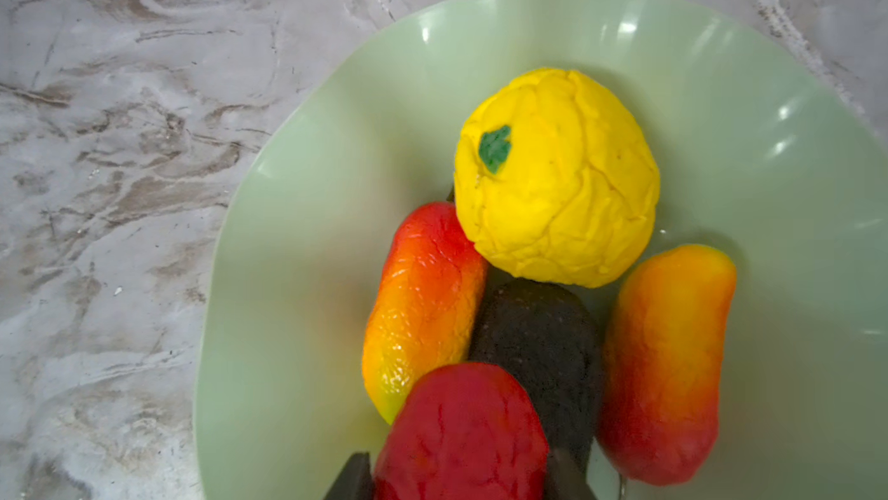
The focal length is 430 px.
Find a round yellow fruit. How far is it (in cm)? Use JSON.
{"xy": [557, 175], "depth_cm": 11.9}
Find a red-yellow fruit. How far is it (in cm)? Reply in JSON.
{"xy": [425, 308], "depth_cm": 14.7}
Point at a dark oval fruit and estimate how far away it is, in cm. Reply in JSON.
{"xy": [538, 341], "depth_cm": 13.9}
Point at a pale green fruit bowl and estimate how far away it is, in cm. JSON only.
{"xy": [815, 261], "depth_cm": 14.2}
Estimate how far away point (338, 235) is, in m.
0.163
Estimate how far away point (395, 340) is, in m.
0.145
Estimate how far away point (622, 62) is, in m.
0.152
